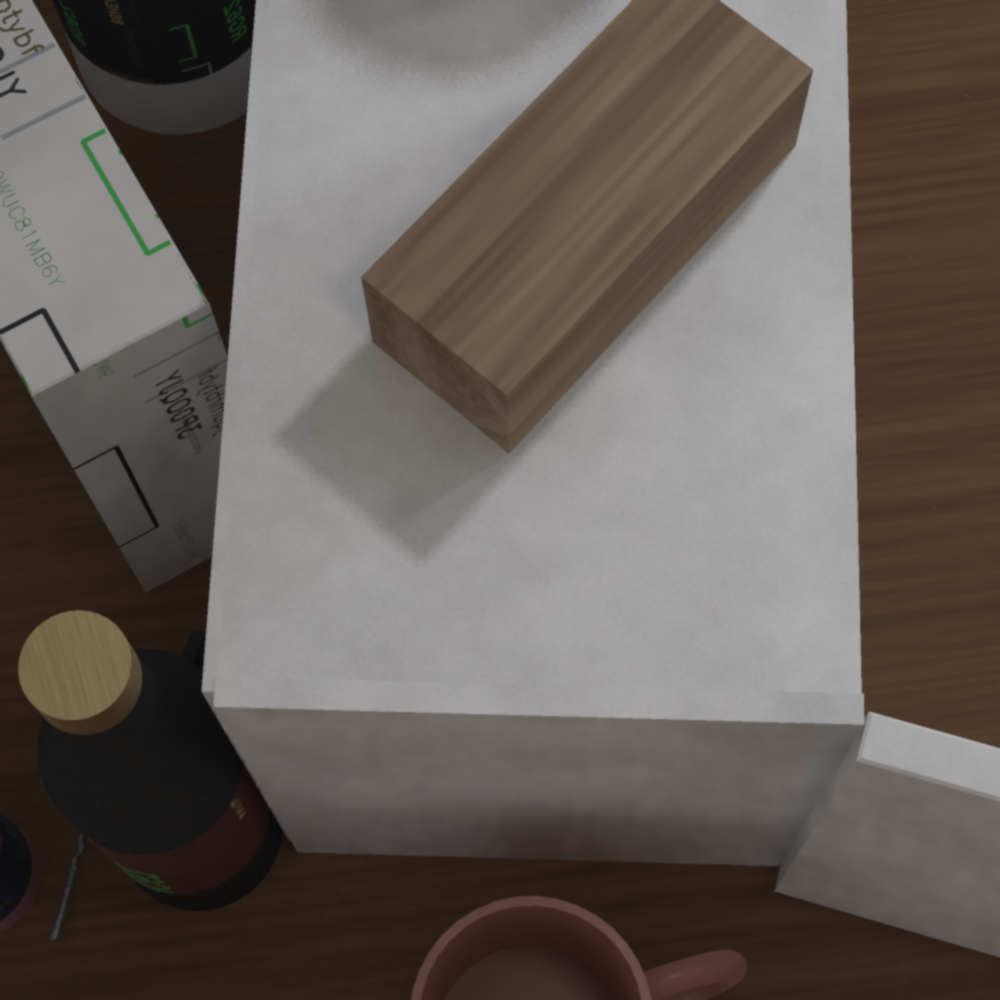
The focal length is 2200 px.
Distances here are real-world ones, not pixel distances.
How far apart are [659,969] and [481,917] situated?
0.196ft

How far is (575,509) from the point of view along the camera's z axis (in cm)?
60.8

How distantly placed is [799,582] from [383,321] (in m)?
0.134

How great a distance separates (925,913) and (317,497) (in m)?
0.276

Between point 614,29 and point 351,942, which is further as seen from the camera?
point 351,942

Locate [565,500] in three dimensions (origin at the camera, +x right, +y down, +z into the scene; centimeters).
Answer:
(1.8, 0.0, 60.9)

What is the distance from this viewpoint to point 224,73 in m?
0.863

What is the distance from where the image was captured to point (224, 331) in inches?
34.09

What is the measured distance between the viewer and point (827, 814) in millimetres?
652

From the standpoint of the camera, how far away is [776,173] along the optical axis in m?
0.641

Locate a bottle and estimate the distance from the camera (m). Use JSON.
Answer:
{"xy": [145, 764], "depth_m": 0.633}

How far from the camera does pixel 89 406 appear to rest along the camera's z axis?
669mm

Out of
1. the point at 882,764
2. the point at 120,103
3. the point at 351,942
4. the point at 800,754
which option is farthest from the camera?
the point at 120,103

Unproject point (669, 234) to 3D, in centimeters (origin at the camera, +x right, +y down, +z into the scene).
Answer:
(4.6, -7.2, 59.6)

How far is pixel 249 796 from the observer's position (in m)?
0.713

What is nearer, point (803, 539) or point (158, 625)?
point (803, 539)

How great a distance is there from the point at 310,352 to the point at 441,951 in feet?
0.649

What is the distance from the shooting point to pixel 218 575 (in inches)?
23.74

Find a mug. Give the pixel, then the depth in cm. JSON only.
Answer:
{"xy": [558, 959], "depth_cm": 78.0}
